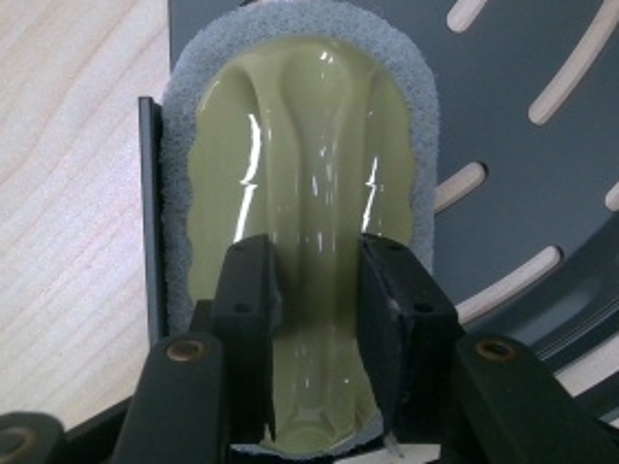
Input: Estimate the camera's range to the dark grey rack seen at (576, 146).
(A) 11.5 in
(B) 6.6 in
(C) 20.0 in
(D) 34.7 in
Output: (B) 6.6 in
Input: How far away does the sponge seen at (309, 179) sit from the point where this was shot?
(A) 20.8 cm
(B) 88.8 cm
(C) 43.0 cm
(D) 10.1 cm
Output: (D) 10.1 cm
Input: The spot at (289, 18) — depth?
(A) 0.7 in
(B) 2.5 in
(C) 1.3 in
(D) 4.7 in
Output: (D) 4.7 in
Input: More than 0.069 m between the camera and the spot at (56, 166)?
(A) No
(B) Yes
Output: (B) Yes
